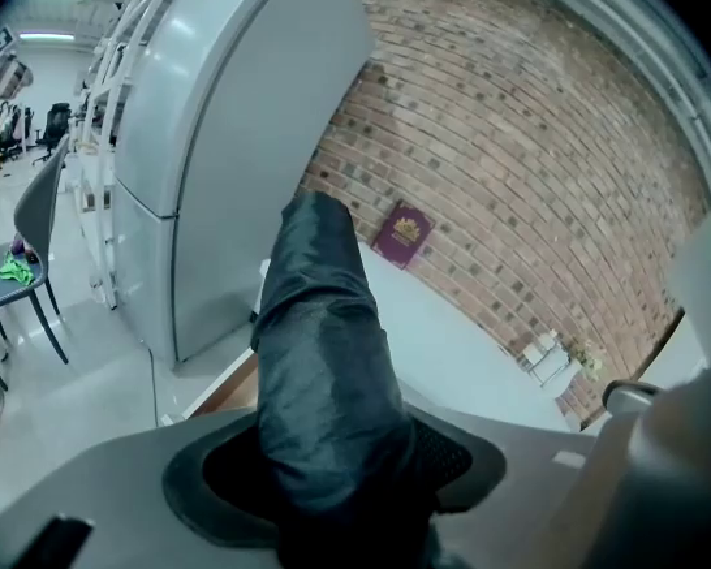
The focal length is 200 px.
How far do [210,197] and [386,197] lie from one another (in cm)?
61.3

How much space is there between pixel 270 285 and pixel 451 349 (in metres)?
0.535

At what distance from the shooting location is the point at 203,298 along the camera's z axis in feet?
2.035

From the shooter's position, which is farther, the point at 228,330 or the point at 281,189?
the point at 228,330

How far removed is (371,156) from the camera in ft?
2.398

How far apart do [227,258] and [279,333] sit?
0.714 meters

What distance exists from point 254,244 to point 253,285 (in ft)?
0.871

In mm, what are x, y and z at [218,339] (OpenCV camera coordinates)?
(-692, 267, 833)

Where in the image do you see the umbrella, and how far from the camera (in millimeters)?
(322, 346), 79 millimeters

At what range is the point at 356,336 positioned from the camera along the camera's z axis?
0.290 ft

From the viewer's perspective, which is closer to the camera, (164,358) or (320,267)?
(320,267)

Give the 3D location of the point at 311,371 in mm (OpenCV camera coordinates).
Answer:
(-17, 35, 72)

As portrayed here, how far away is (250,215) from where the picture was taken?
632 millimetres

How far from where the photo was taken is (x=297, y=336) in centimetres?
8.2

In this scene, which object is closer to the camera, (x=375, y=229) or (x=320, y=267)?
(x=320, y=267)

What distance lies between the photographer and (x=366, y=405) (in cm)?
7.1

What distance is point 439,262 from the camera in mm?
770

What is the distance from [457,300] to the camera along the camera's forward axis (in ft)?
2.572
